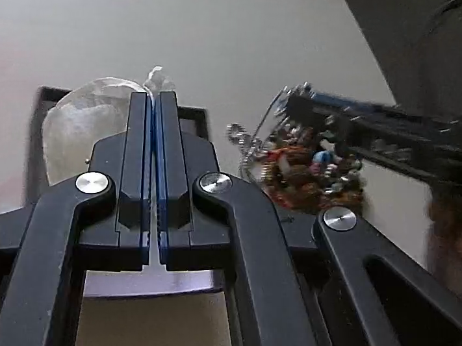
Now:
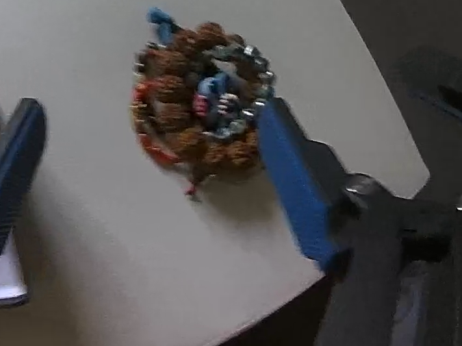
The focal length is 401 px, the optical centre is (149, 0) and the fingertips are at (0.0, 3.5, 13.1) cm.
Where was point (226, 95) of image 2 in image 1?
[330, 164]
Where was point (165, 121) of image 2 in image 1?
[291, 178]
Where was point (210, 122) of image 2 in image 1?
[321, 182]
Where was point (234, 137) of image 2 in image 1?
[334, 194]
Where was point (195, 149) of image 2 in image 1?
[311, 200]
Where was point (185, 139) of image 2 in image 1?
[304, 191]
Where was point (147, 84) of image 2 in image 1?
[280, 150]
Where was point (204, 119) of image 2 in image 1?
[317, 179]
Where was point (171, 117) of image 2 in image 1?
[296, 175]
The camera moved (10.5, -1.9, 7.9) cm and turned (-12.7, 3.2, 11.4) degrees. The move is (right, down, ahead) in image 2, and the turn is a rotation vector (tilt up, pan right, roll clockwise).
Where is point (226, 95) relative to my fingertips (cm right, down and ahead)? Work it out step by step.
Same point in image 1: (330, 164)
Lens distortion: too large to triangulate
Depth by eye ≈ 24.1 cm
Right of the camera ≈ 4.8 cm
Down from the camera ≈ 5.9 cm
Offset = (right, down, depth) − fingertips = (4.8, 5.9, 24.1) − (0.0, 3.5, 13.1) = (4.8, 2.4, 11.0) cm
If I closed now, would that point be between the fingertips? no
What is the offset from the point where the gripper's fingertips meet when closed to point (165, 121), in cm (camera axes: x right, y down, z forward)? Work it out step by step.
Same point in image 1: (291, 178)
Lens distortion: too large to triangulate
Depth by eye ≈ 22.0 cm
Right of the camera ≈ 0.9 cm
Down from the camera ≈ 6.9 cm
Offset = (right, down, depth) − fingertips = (0.9, 6.9, 22.0) − (0.0, 3.5, 13.1) = (0.9, 3.4, 8.9) cm
If I closed now, would that point be between the fingertips? no
